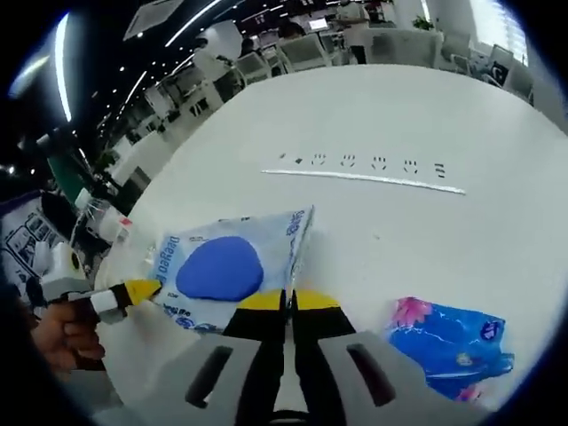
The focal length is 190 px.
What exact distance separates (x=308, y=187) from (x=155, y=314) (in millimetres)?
302

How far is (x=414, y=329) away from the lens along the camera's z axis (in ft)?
0.298

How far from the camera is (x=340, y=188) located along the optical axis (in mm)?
221

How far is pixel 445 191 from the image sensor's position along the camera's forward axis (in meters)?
0.162

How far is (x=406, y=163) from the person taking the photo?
0.671 ft

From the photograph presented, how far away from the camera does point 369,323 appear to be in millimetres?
127

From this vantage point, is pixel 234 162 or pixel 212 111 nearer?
pixel 234 162

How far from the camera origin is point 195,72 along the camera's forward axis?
11.151ft

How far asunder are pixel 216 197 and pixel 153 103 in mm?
5606

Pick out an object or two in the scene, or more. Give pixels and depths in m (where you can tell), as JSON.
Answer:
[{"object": "wipes pack", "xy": [226, 271], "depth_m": 0.163}, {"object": "blue packet", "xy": [448, 341]}]

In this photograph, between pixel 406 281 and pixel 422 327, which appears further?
pixel 406 281

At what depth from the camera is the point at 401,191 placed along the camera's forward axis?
0.615 feet

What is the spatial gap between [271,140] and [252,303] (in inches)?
12.26

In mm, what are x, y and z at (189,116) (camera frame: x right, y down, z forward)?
(-2743, -2618, 4278)

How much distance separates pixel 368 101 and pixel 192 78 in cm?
523.0

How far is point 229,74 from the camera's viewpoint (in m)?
2.541

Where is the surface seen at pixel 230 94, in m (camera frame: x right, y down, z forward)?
(-1.059, -2.146, 2.898)

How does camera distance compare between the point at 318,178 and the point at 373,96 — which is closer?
the point at 318,178
